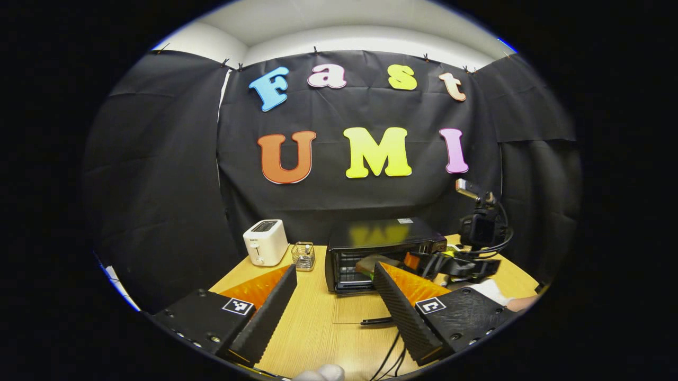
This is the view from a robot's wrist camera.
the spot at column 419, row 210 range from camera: 0.803 m
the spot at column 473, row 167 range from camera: 0.775 m
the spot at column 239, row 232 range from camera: 0.834 m
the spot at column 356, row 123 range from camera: 0.809 m
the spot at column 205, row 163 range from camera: 0.649 m
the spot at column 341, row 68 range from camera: 0.762 m
